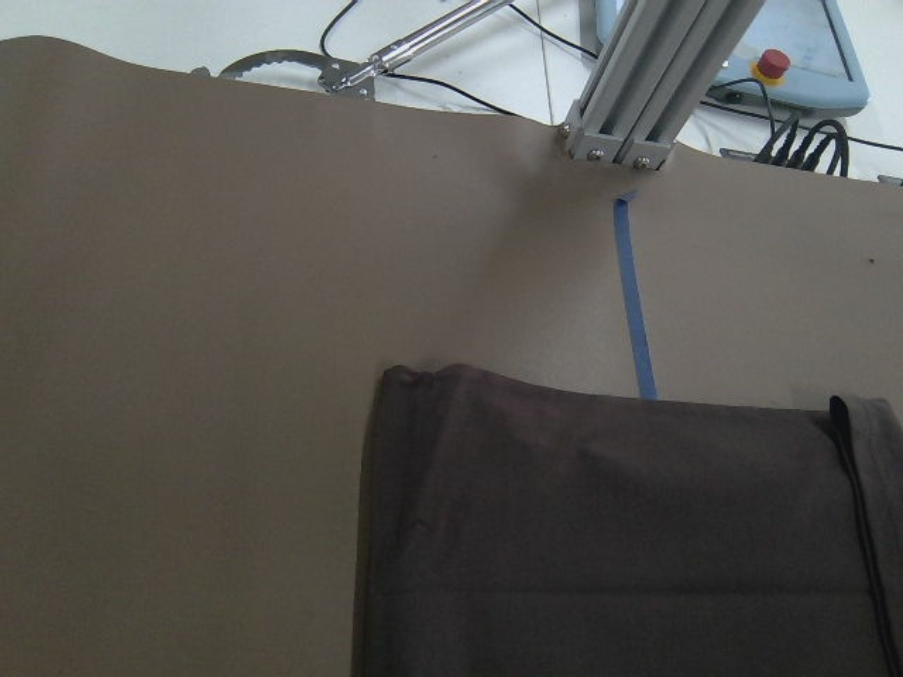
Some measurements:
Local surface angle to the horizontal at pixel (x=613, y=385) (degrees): 0 degrees
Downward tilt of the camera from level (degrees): 59 degrees
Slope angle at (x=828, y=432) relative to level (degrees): 1 degree
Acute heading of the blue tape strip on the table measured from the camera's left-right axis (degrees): 89 degrees
